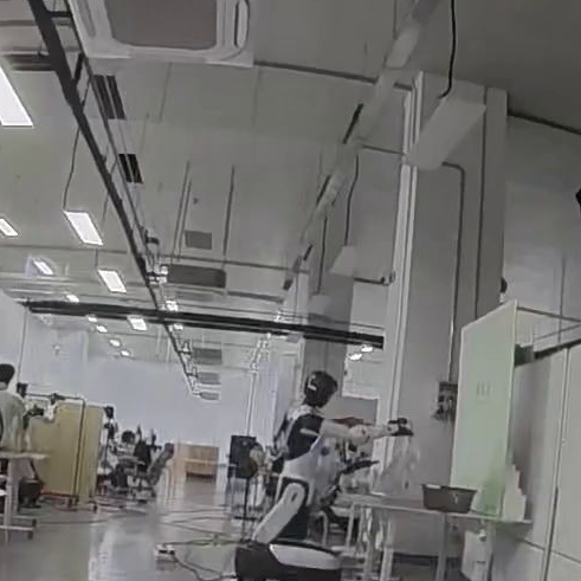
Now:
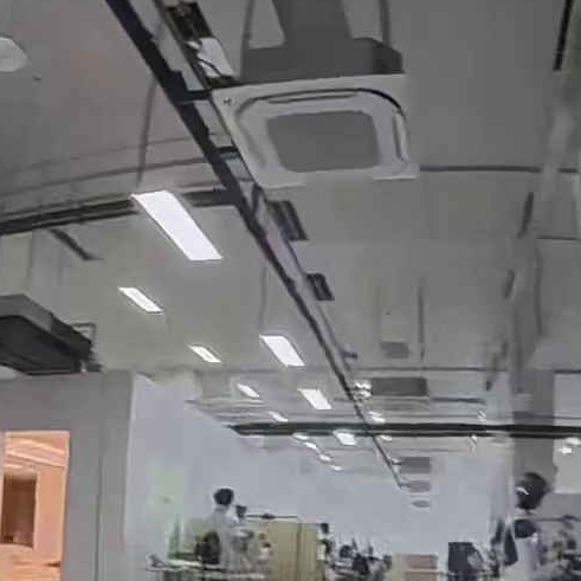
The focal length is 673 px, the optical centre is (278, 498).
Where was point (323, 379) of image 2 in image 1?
[121, 261]
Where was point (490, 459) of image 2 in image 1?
[280, 357]
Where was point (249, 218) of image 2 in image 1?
[68, 88]
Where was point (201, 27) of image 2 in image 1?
out of view
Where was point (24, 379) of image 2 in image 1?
out of view
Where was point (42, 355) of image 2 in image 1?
out of view
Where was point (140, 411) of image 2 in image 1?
out of view
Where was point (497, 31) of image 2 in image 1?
out of view
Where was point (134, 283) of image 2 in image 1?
out of view
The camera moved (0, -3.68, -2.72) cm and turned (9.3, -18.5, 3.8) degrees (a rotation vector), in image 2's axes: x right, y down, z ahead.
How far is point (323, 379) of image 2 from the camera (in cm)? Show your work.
In image 1: (121, 261)
Lens distortion: too large to triangulate
Estimated depth ≈ 754.1 cm
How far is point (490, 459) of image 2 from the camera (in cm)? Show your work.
In image 1: (280, 357)
Lens distortion: too large to triangulate
Estimated depth ≈ 706.0 cm
